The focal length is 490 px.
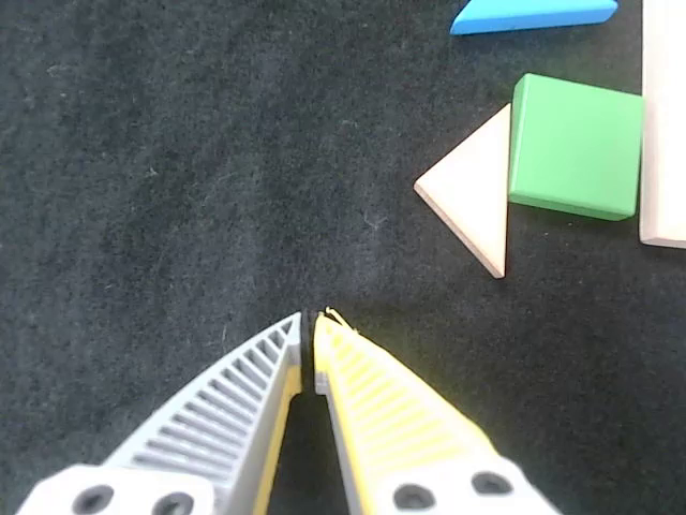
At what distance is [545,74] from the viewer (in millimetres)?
145

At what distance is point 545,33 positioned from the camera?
5.72 inches

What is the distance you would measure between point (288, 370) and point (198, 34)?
10.0cm

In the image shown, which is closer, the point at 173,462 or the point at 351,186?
the point at 173,462

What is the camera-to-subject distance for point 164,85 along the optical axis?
0.142 m

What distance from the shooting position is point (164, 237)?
0.138 m

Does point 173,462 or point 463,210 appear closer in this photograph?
point 173,462

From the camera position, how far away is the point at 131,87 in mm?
142

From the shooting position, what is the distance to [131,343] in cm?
13.6

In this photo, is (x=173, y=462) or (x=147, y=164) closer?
(x=173, y=462)

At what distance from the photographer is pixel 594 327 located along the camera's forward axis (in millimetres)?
138

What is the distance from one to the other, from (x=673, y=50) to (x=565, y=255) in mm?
64

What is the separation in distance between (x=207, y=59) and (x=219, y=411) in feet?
0.333

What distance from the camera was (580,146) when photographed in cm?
13.6

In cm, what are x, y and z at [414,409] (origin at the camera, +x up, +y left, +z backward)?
(-2.9, -1.5, -9.0)

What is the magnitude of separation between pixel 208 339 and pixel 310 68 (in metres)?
0.083

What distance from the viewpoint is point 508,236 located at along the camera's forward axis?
0.140m

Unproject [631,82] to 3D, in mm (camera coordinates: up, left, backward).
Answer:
(50, -89, -145)

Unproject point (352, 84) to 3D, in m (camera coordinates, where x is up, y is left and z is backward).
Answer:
(0.049, -0.006, -0.142)

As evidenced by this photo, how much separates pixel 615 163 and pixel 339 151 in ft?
0.252

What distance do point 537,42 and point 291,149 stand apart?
0.261ft
